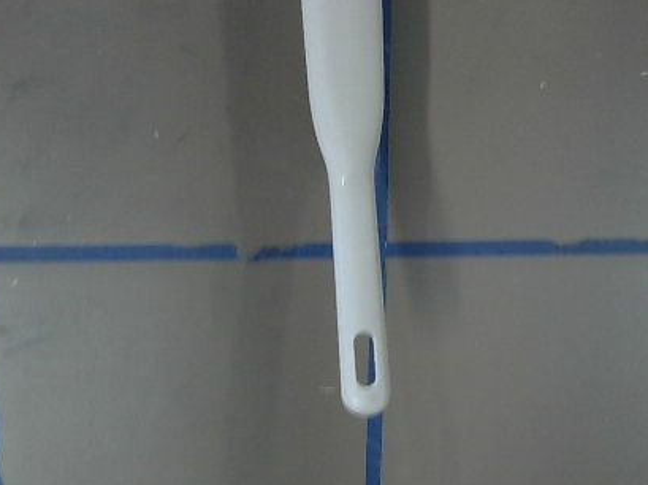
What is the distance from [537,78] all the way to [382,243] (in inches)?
5.12

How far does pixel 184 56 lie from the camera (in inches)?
16.24

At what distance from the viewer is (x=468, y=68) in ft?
1.384

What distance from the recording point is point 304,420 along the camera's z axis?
460 millimetres

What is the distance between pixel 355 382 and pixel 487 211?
0.142m

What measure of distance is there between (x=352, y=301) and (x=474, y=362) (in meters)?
0.127

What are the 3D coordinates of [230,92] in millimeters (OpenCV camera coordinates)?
(-53, -85, 418)

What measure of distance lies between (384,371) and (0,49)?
0.272 m

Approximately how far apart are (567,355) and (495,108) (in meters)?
0.163

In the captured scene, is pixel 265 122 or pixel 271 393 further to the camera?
pixel 271 393

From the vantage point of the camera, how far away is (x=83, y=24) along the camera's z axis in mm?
406

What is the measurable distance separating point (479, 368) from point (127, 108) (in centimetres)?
26.4

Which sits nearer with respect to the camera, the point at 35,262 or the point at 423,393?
the point at 35,262

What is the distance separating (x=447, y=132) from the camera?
1.408ft

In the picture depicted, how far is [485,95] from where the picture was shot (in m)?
0.426

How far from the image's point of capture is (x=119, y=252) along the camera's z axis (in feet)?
1.417

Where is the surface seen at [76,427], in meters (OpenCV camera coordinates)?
(-0.154, 0.115, 0.452)

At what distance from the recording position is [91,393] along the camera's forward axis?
1.470 ft

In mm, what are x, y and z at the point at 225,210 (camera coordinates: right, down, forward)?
(-58, -19, 431)

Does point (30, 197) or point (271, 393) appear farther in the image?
point (271, 393)

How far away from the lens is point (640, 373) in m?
0.467
